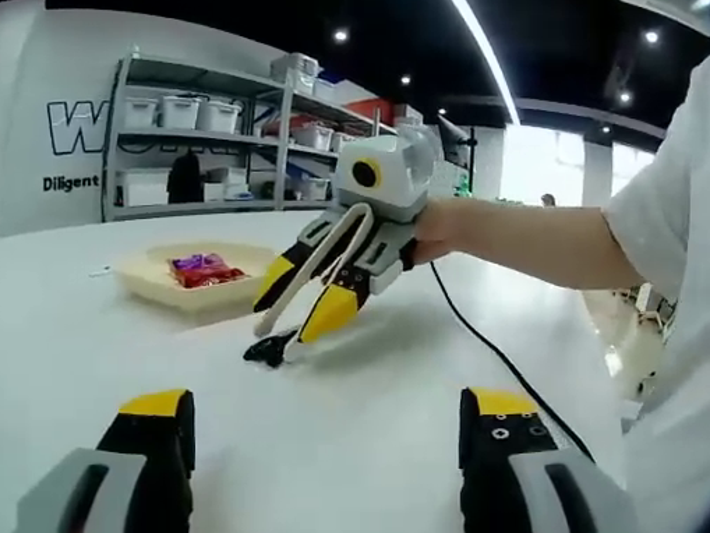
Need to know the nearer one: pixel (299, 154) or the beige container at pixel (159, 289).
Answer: beige container at pixel (159, 289)
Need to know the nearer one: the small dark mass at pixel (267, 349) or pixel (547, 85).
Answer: small dark mass at pixel (267, 349)
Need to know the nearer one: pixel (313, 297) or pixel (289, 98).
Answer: pixel (313, 297)
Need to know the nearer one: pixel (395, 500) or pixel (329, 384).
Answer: pixel (395, 500)
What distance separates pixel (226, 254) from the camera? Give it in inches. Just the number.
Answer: 16
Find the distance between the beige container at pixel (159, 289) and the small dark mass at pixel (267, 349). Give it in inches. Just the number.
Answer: 5
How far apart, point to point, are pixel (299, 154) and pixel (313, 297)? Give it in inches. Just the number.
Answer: 121
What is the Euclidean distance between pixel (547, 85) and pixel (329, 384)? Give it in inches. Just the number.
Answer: 209
